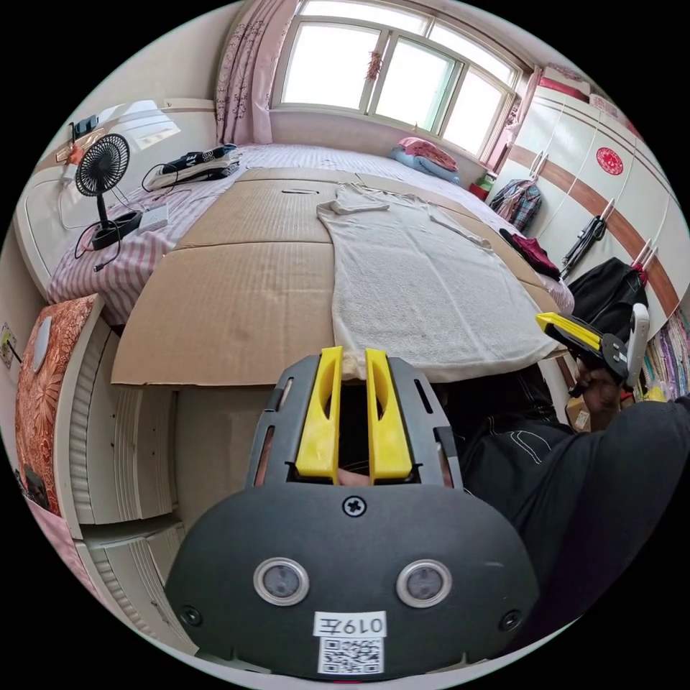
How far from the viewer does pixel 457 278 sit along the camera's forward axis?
53.2cm

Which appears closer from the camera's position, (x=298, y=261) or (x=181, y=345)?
(x=181, y=345)

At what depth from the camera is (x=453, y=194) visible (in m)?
1.671

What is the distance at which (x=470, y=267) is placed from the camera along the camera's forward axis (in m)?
0.602

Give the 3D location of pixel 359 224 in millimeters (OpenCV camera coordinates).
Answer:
(36, -414, 585)

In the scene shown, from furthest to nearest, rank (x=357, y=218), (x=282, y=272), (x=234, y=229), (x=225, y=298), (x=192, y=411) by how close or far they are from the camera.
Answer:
(x=192, y=411)
(x=357, y=218)
(x=234, y=229)
(x=282, y=272)
(x=225, y=298)

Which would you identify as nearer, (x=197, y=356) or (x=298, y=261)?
(x=197, y=356)

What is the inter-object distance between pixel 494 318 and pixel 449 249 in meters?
0.327

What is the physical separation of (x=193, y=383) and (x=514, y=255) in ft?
5.178

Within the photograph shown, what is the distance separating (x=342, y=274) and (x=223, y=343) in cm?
27.9

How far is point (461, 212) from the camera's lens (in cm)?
112.6

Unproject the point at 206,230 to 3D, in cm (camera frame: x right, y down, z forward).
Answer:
(-43.4, -36.9, 45.9)

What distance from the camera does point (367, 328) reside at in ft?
1.167

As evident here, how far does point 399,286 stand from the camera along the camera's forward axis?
0.442 metres

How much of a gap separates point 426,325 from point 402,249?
29.6 cm

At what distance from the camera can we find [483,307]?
19.30 inches

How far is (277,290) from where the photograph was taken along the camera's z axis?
0.374 metres

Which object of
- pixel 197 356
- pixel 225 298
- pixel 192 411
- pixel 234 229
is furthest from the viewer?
pixel 192 411

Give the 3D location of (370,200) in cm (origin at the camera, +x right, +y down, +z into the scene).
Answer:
(9.7, -67.1, 75.3)

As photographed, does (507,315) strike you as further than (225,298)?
Yes

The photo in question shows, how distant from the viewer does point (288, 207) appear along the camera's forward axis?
1.974 ft

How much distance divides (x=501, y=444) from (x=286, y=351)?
453 mm

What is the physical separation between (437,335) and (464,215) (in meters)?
1.333
